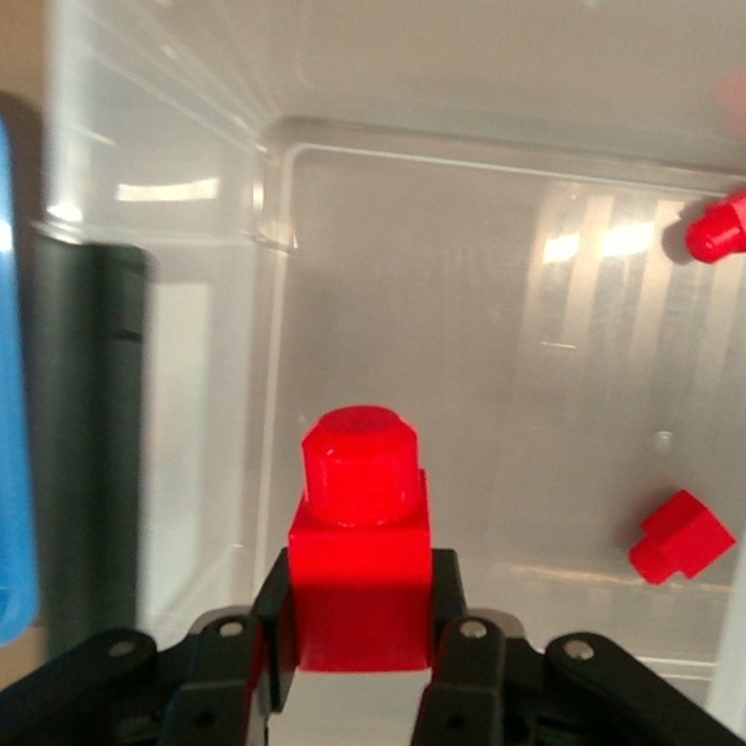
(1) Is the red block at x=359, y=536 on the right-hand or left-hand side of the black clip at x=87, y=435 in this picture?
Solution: right
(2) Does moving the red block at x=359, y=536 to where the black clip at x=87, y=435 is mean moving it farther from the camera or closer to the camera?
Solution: farther
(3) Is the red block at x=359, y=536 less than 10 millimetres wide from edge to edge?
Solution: nope
